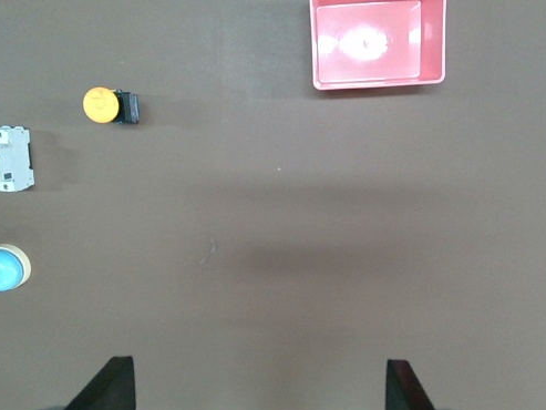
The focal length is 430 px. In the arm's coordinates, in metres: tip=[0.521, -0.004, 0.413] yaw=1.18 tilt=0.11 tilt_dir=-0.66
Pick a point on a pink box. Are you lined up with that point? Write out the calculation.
Pink box: pixel (434, 30)
Spot straight below the gripper: (290, 190)
Offset right in the image ~ 0.167 m
Offset up in the image ~ 0.189 m
Image right, in the arm's axes = (cos(yaw), sin(yaw)) = (cos(1.18), sin(1.18)) = (0.381, 0.925)
Image up, in the arm's axes = (-sin(yaw), cos(yaw)) = (-0.925, 0.381)
Move = offset right * image right + offset up * image up = 0.167 * (0.381, 0.925) + 0.189 * (-0.925, 0.381) = (-0.111, 0.226) m
New position = tip + move = (0.521, -0.004) + (-0.111, 0.226) = (0.410, 0.222) m
Length of the move = sqrt((-0.111)**2 + 0.226**2) = 0.252 m
Lined up (within 0.02 m)? 0.252 >= 0.02, so no
